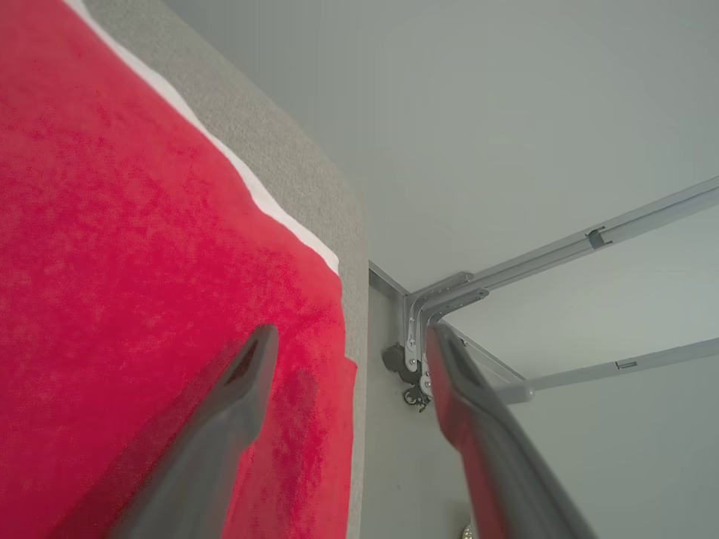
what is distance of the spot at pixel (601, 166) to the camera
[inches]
approx. 27.2 inches

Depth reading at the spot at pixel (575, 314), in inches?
approx. 34.6 inches

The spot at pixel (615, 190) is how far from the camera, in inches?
approx. 28.9 inches

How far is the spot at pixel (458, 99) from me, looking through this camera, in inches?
approx. 24.0 inches

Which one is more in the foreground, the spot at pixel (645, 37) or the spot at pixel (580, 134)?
the spot at pixel (645, 37)

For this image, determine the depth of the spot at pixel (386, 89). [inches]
approx. 23.6 inches

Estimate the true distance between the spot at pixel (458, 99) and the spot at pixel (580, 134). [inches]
approx. 8.7 inches

